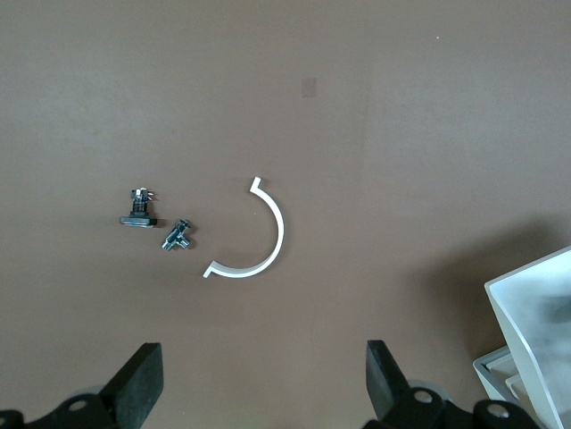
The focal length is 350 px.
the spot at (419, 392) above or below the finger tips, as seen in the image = below
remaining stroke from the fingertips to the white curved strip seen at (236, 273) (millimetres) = 430
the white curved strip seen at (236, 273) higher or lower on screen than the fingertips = higher
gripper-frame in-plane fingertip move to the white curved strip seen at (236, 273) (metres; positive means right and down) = (-0.079, 0.070)
